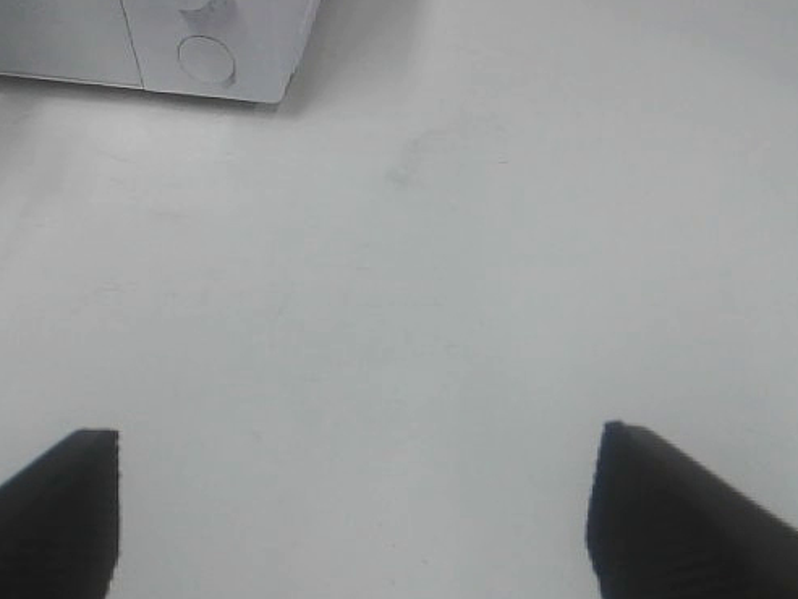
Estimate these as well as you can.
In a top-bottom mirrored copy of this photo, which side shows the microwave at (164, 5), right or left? left
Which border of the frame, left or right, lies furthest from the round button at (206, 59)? right
